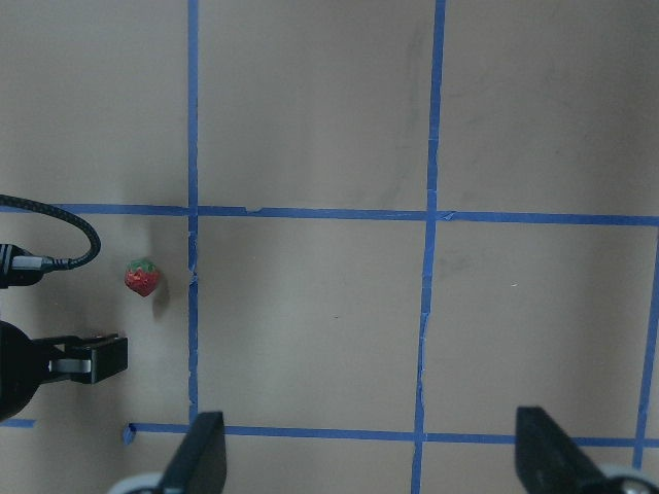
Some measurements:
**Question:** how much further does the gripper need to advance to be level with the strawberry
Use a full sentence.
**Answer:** Ignoring sideways offset, the strawberry is ahead of the fingertips along the gripper's pointing direction by 12.1 in.

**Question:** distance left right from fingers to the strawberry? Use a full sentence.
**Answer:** In the left-right direction, the strawberry is displaced from the claw by 7.9 in left.

